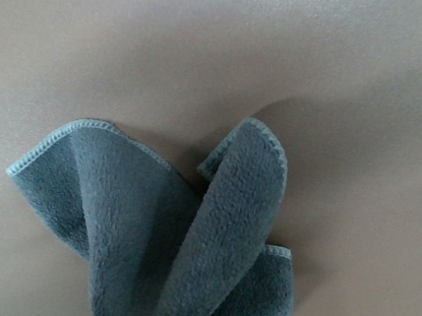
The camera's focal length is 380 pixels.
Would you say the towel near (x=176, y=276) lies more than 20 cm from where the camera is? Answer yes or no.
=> No
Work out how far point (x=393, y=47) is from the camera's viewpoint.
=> 18.4 cm
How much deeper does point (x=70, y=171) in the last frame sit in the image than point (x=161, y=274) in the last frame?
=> 5.1 cm
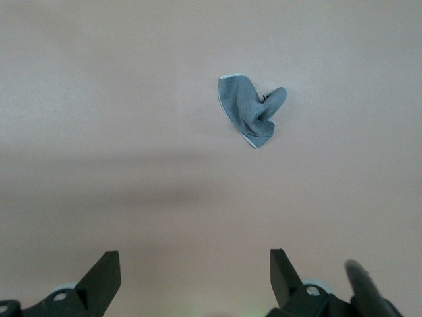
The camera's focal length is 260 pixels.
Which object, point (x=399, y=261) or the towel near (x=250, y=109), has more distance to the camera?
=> Point (x=399, y=261)
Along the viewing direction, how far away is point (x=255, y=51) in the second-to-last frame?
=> 19.2 cm
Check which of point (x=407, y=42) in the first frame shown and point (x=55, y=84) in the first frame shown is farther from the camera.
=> Point (x=55, y=84) in the first frame shown
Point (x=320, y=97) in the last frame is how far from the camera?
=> 59.3 cm
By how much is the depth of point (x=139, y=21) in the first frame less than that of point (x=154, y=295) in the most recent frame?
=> 49.6 cm
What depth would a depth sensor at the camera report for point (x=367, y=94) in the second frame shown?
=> 58.8 cm
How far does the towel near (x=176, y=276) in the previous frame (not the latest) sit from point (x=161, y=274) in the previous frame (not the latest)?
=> 1.9 cm
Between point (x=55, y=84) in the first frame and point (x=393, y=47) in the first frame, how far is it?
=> 17.3 cm
